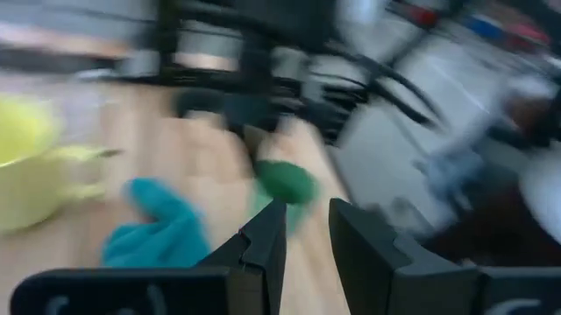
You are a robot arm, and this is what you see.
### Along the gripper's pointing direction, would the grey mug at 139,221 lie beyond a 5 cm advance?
no grey mug in view

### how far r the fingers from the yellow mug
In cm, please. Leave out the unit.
22.2

